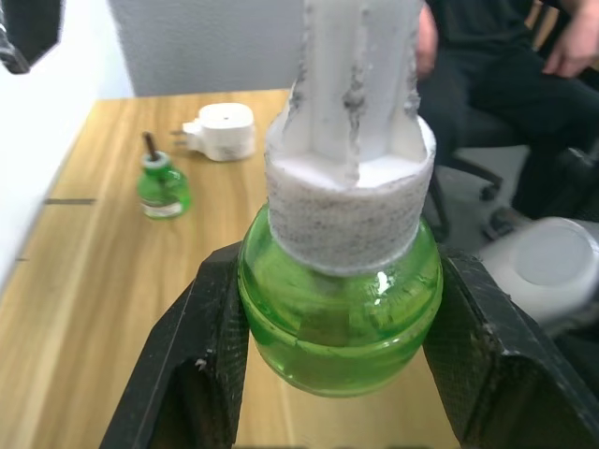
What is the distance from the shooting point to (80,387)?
0.727ft

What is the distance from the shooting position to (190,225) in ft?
1.047

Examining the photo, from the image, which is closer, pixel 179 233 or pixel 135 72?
pixel 179 233

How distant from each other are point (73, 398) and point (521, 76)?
1040 millimetres

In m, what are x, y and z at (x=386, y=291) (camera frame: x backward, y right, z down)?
(-0.061, 0.014, 0.011)

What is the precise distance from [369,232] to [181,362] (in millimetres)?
35

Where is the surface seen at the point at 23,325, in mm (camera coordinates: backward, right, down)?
(-249, -192, 70)

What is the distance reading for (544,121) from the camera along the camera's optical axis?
2.876 feet

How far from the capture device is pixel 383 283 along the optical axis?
61 mm

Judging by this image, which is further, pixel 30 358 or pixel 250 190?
pixel 250 190

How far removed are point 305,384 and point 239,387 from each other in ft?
0.043

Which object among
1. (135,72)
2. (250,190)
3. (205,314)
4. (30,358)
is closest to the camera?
(205,314)

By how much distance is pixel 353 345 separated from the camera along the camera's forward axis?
0.207ft

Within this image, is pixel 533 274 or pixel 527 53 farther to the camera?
pixel 527 53

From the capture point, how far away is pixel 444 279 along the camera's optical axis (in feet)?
0.234

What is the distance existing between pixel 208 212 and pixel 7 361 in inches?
6.84

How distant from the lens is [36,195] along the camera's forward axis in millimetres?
318

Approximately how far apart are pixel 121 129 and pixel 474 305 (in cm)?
45.5

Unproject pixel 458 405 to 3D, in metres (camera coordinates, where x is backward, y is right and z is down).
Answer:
(-0.066, 0.028, 0.033)

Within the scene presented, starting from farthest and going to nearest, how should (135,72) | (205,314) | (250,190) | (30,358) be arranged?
(135,72), (250,190), (30,358), (205,314)

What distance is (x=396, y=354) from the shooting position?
2.65 inches

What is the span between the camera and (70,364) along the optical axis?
0.758 feet

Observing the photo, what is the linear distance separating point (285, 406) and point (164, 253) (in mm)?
154
